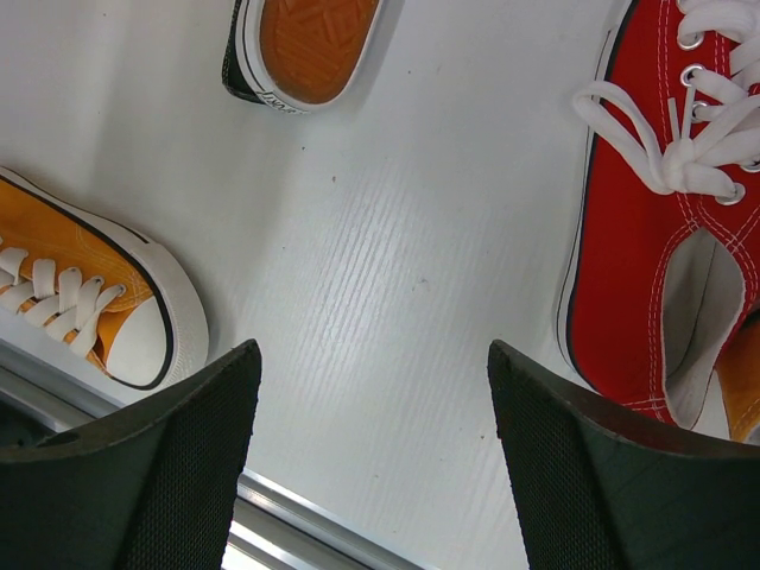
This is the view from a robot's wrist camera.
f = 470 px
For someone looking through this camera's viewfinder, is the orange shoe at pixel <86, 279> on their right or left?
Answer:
Left
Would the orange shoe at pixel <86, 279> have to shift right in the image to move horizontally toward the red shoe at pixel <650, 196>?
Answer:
Yes
